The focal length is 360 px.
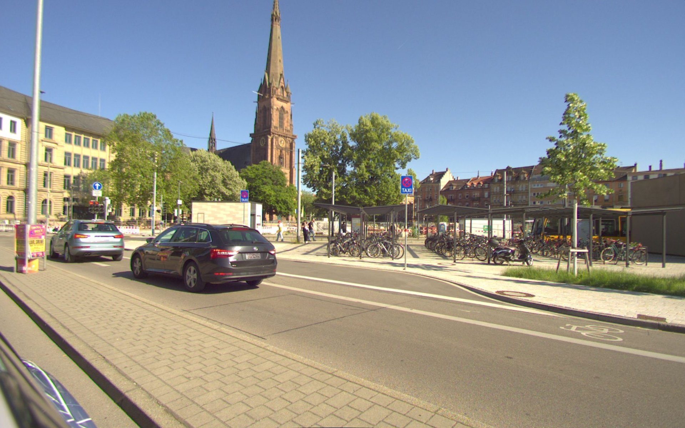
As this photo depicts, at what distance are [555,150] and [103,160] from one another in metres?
86.4

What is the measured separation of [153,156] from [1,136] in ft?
74.4

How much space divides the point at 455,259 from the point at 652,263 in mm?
9275

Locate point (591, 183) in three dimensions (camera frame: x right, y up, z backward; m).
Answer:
(7.48, 0.83, -10.48)

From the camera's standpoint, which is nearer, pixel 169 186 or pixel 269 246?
pixel 269 246

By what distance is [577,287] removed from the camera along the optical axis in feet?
30.5

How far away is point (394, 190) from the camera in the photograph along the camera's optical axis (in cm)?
5870

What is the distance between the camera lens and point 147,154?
6123cm

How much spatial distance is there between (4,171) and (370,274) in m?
75.3

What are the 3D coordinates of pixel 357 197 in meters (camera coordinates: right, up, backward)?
(3.36, 2.48, -58.42)

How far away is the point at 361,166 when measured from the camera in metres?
58.4

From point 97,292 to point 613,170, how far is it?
13.9 m

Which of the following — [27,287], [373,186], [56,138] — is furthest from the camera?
[56,138]

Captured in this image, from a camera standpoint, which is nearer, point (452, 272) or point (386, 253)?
point (452, 272)

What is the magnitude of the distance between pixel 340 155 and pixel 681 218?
5116cm

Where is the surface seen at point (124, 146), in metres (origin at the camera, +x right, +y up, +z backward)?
(-35.78, 10.81, -59.82)

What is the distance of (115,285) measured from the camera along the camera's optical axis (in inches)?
329

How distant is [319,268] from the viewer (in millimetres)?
12680

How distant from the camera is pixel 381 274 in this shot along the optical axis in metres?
11.2

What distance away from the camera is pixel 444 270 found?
13175 millimetres

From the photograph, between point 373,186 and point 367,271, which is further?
point 373,186

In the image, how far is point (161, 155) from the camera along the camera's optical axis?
209 feet

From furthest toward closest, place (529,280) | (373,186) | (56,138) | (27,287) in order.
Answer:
(56,138), (373,186), (529,280), (27,287)
